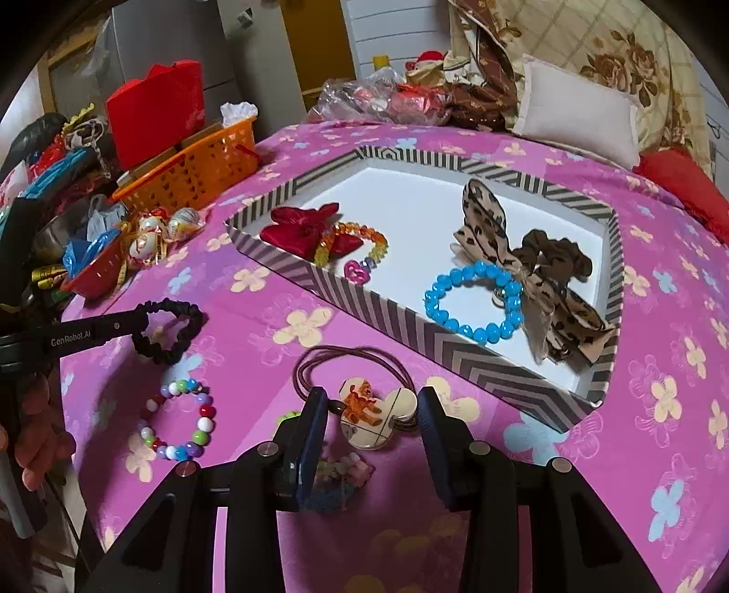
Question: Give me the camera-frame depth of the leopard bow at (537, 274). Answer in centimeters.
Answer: The depth is 15.5 cm.

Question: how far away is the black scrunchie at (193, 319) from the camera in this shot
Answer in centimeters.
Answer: 20.4 cm.

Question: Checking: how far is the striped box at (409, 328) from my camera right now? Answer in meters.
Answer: I'd estimate 0.145 m.

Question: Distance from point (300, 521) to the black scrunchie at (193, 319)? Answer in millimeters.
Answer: About 178 mm, straight-line.

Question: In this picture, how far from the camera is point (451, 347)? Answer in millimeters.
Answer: About 131 mm.

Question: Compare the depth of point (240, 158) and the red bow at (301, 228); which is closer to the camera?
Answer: The red bow at (301, 228).

